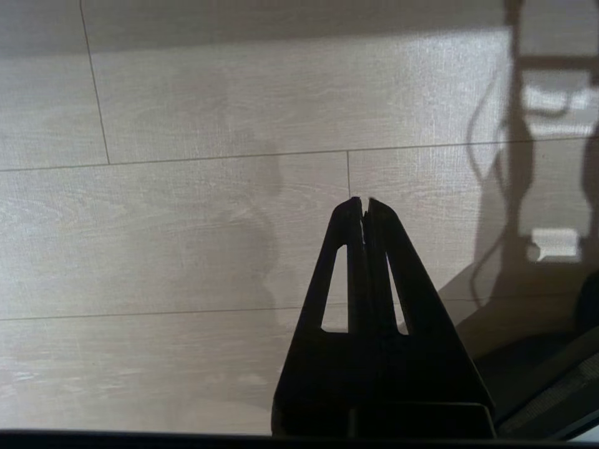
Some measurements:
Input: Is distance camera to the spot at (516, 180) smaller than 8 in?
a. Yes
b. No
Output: b
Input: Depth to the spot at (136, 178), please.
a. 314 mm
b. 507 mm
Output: b
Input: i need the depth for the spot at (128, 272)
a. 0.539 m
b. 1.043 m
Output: a
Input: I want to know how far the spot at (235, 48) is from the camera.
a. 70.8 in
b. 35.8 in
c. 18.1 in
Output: c
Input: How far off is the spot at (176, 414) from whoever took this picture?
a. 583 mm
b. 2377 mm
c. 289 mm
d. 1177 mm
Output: a
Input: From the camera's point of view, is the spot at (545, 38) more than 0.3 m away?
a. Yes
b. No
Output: a
